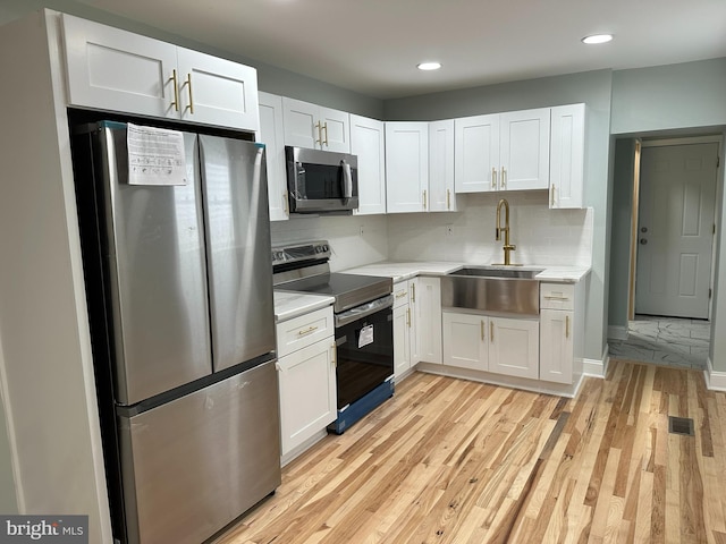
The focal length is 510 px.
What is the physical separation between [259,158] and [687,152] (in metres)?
5.31

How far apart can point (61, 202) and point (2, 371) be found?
0.81 metres

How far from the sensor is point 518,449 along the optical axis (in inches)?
116

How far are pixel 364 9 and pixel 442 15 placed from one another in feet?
1.36

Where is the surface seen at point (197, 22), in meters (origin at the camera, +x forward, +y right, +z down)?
(2.61, -0.85, -1.29)

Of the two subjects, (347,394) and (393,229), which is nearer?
(347,394)

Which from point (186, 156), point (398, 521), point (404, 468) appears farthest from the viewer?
point (404, 468)

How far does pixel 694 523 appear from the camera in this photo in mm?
2232

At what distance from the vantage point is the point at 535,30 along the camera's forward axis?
2.86 metres

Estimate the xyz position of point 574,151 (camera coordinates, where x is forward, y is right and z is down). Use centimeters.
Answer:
(373, 156, -89)

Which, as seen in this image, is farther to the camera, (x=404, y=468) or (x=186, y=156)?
(x=404, y=468)

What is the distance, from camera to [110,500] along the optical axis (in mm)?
1905

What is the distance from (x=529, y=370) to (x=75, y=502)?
9.73 feet

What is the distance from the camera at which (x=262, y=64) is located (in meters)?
3.39

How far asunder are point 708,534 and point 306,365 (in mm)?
1978

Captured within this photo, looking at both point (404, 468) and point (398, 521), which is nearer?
point (398, 521)

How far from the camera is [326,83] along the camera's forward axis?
401 centimetres

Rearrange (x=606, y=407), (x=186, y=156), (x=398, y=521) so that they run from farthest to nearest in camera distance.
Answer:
(x=606, y=407)
(x=398, y=521)
(x=186, y=156)

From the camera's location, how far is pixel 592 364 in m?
4.11

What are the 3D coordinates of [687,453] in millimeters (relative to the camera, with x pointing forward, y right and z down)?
(2824, 1815, 1017)

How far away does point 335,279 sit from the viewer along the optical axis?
11.9ft

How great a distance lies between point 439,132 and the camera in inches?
165

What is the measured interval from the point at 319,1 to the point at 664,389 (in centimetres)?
355
